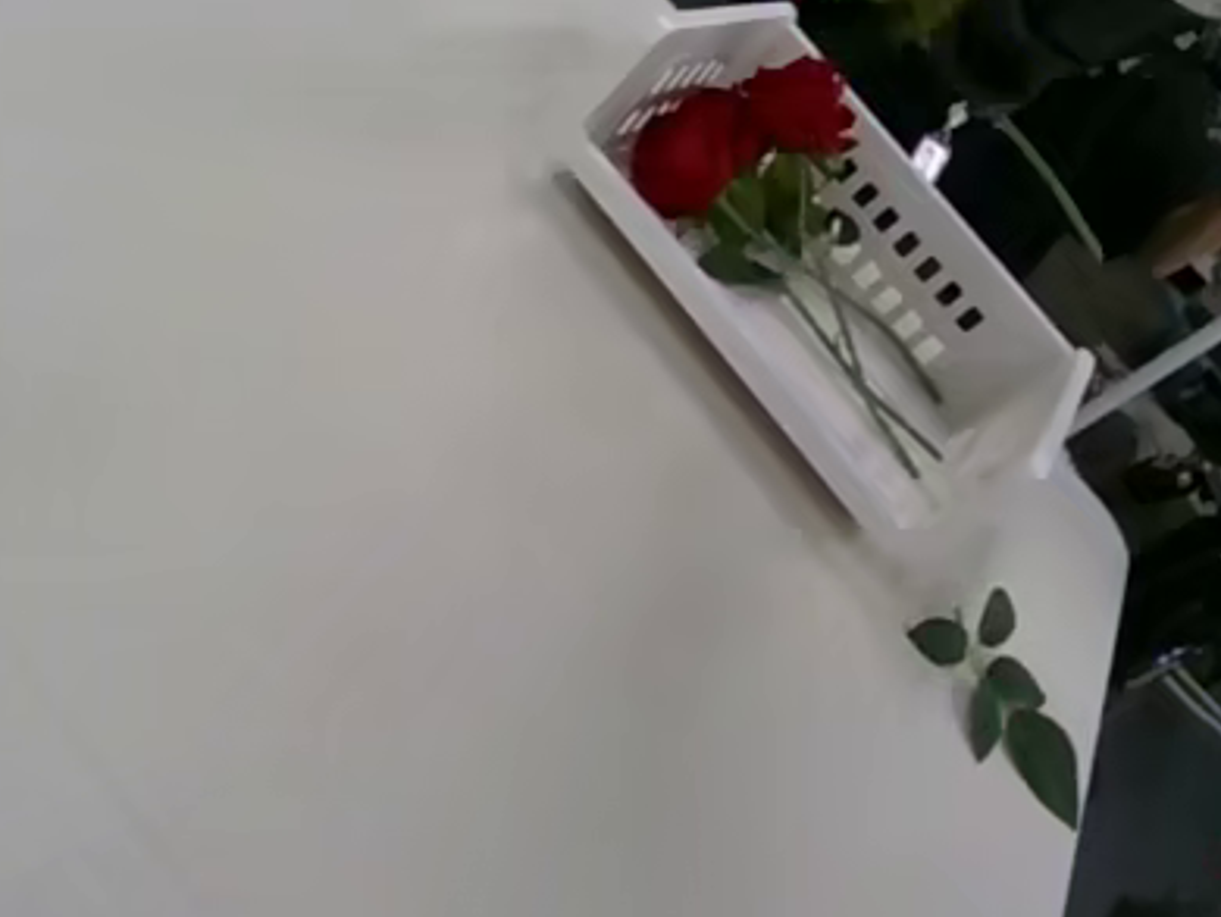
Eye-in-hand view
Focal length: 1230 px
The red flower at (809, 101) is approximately 7 cm in width.
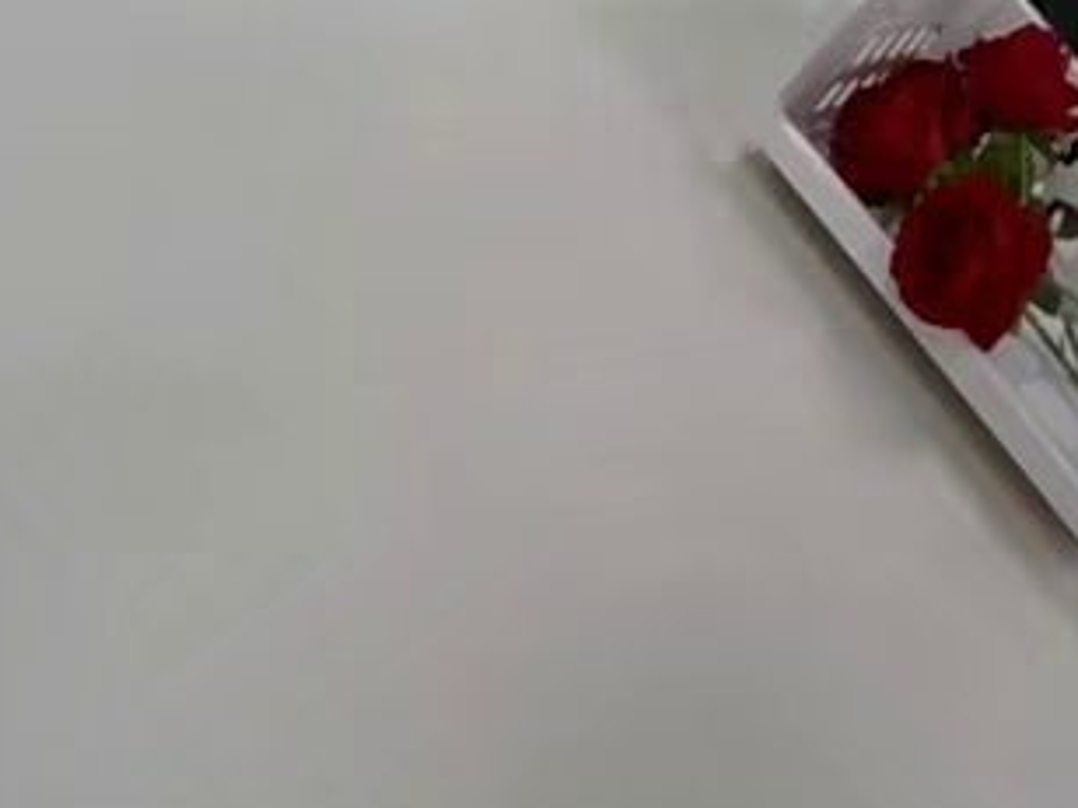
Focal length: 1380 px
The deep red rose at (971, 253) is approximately 8 cm in width.
